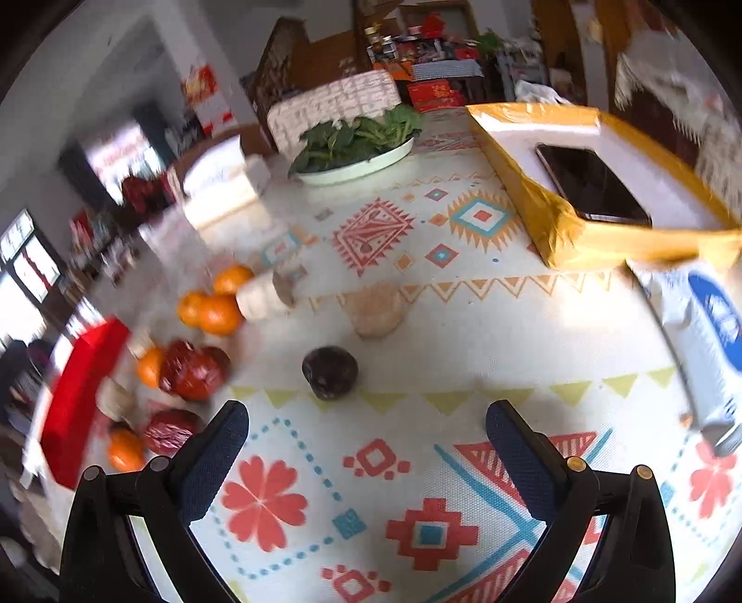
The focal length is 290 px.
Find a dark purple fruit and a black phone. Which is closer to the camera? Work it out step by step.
Dark purple fruit: at (329, 372), depth: about 12.9 cm
Black phone: at (594, 185), depth: about 16.7 cm
Depths: 12.9 < 16.7
Closer to the camera: dark purple fruit
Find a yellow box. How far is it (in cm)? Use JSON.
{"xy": [580, 232], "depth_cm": 11.3}
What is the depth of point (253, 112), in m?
2.097
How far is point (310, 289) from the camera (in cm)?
20.6
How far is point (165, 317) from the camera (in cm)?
26.5
